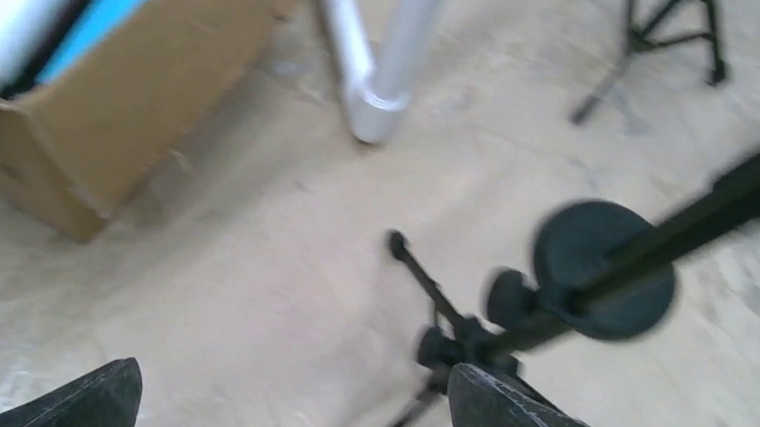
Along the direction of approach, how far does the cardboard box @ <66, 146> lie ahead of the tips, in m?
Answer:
0.120 metres
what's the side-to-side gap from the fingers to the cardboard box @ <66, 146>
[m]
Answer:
left: 0.106 metres
